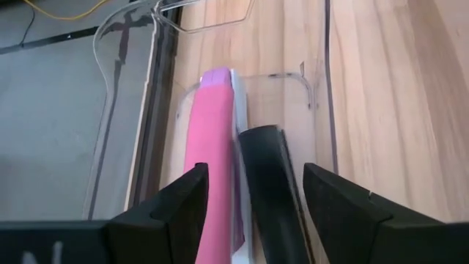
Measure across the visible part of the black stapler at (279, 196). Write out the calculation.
Actual size ≈ 3.1 cm
Edges: (251, 203), (297, 192)
Size in pixels = √((297 - 251)² + (203 - 192)²) = 47 px
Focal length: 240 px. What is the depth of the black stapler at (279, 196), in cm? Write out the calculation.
Distance from the camera = focal length · actual size / size in pixels = 240 · 3.1 / 47 = 15.8 cm
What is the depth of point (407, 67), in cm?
20.4
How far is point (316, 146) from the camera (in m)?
0.209
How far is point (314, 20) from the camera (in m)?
0.247
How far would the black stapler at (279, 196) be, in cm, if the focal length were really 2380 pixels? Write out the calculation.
Distance from the camera = focal length · actual size / size in pixels = 2380 · 3.1 / 47 = 157.0 cm
